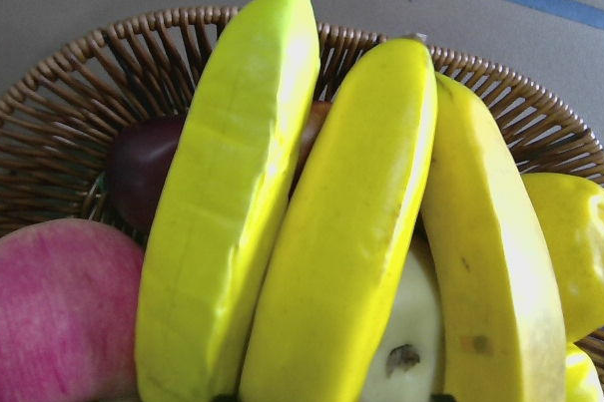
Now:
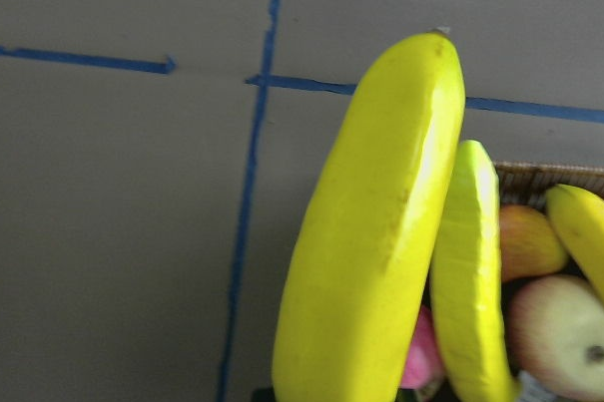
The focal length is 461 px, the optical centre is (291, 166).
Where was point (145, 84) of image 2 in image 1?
out of view
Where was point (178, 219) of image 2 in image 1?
out of view
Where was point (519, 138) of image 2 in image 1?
[369, 3]
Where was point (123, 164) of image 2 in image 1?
out of view
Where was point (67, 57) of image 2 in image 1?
out of view
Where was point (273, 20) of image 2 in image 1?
out of view
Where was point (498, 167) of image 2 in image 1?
[324, 37]
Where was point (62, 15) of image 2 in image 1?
out of view
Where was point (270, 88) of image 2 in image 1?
out of view
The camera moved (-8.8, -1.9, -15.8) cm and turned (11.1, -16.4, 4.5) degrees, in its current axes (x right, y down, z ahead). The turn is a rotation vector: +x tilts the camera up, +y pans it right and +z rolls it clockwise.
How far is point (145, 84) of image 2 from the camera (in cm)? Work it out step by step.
Match in image 1: out of view, so can't triangulate
Depth by eye ≈ 43.8 cm
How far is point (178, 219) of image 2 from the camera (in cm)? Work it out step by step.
Match in image 1: out of view, so can't triangulate
Depth by eye ≈ 42.2 cm
